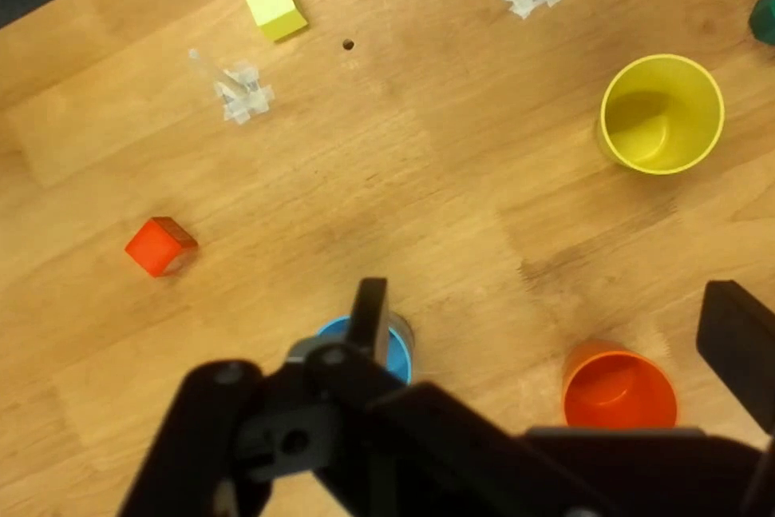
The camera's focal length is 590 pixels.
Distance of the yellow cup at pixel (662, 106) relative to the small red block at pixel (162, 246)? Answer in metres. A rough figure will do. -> Estimated: 0.42 m.
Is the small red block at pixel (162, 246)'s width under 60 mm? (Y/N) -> Y
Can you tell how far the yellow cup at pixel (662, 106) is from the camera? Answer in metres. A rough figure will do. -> The camera is 0.46 m from the yellow cup at pixel (662, 106).
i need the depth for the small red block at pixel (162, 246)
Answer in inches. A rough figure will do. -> Estimated at 19 in.
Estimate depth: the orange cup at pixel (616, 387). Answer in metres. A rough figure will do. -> Maybe 0.47 m.
